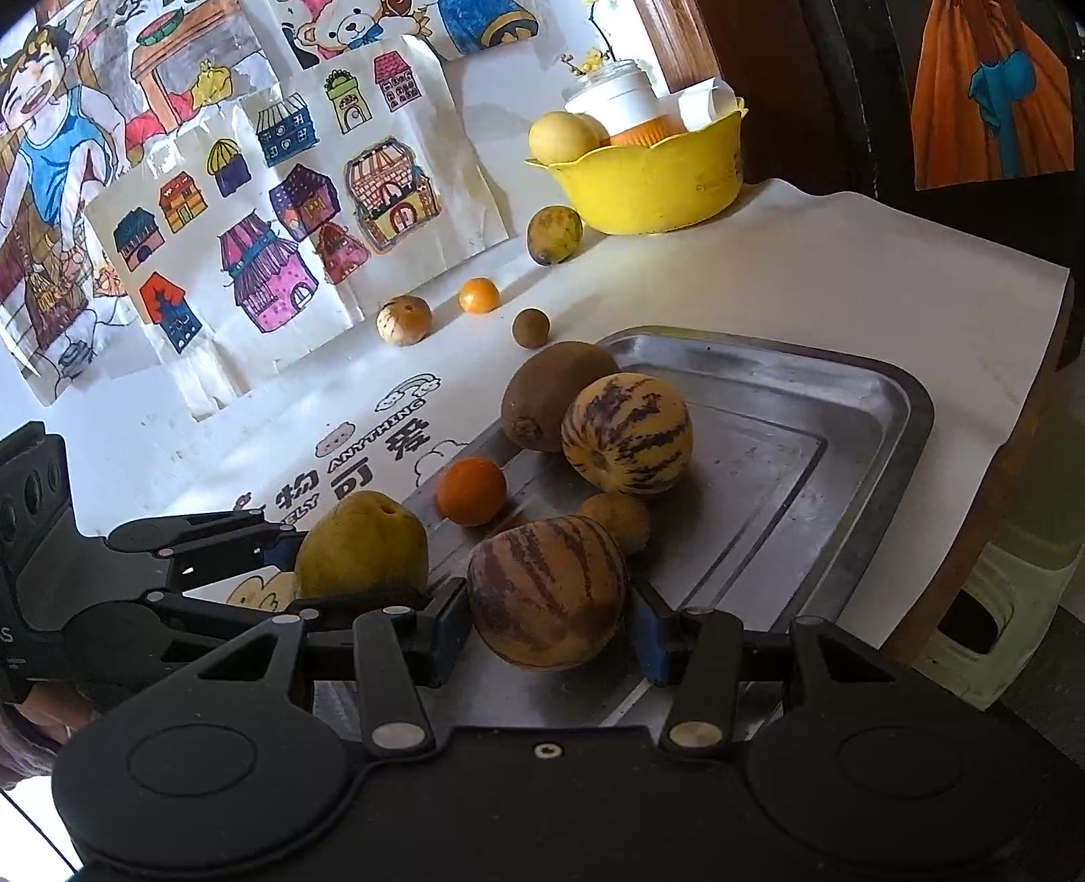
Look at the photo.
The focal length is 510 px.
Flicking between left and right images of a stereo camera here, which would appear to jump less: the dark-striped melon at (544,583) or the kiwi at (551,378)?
The kiwi.
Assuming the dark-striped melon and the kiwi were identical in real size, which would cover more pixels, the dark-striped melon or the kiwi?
The dark-striped melon.
